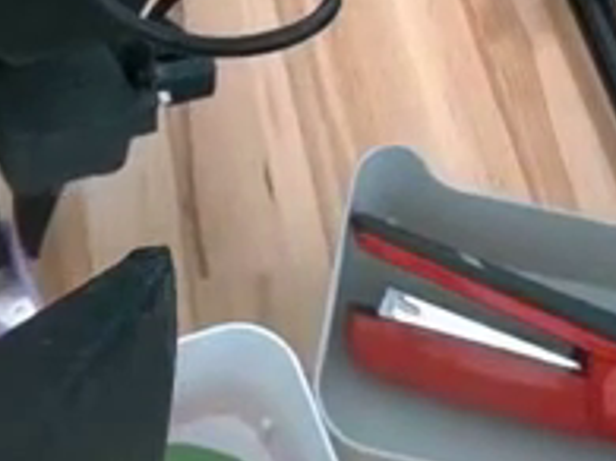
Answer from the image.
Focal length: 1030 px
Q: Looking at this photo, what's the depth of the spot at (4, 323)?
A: about 47.1 cm
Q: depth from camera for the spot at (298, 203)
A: about 52.0 cm
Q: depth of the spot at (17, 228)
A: about 45.9 cm
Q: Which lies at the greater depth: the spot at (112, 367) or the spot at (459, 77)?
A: the spot at (459, 77)
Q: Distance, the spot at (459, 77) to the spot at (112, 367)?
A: about 50.8 cm
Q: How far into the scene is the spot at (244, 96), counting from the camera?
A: about 54.9 cm
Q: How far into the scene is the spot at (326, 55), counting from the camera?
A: about 56.8 cm
